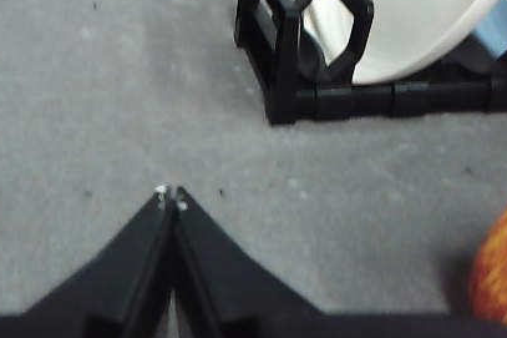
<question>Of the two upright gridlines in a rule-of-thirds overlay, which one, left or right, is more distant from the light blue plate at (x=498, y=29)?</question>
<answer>left</answer>
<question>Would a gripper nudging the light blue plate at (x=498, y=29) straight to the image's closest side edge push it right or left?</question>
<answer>right</answer>
